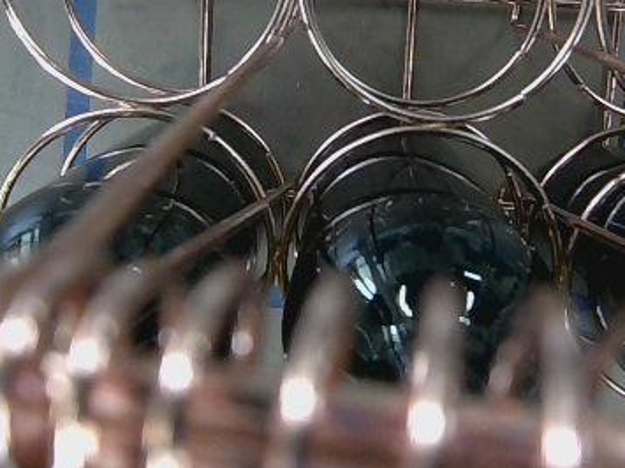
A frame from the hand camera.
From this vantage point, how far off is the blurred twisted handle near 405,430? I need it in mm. About 102mm.
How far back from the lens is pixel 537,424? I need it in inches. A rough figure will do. Estimated at 4in.
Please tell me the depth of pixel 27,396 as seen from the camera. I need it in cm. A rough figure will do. Its depth is about 13cm.
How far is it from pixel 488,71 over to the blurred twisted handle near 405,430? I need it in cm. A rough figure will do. About 27cm, straight-line.
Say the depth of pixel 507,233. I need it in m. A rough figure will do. It's roughly 0.20m from the lens.
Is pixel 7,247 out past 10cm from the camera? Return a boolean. true
